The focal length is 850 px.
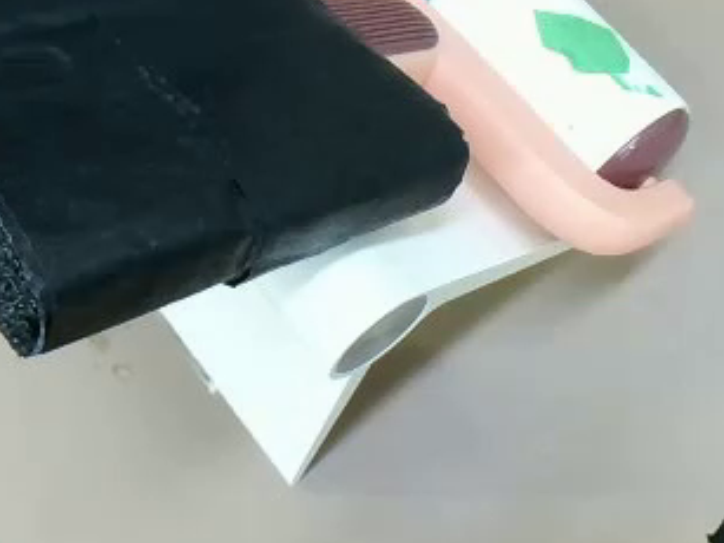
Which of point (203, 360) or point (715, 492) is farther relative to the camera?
point (203, 360)

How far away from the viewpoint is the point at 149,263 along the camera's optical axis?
0.352ft

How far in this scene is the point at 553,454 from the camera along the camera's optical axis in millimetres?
228

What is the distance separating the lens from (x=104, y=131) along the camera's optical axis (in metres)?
0.115

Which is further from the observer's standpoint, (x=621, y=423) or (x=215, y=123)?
(x=621, y=423)

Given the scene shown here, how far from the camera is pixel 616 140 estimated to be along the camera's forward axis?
0.179 meters

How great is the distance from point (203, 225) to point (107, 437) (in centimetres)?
16.7

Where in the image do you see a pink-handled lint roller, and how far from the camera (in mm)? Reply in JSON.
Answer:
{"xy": [534, 43], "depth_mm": 187}

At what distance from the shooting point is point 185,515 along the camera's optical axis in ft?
0.813

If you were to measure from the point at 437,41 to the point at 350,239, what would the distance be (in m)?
0.055

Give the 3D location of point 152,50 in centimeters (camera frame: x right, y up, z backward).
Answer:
(-3.3, 3.5, -13.0)

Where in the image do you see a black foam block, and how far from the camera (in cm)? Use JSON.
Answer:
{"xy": [159, 114], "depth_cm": 12.2}

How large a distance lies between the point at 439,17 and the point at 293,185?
8.3 cm

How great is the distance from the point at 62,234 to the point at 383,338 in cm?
7.9

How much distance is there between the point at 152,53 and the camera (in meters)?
0.130

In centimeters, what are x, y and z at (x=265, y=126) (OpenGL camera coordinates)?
(-1.5, 2.2, -12.9)

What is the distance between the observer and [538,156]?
0.561 feet

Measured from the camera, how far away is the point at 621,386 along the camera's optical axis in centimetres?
22.8
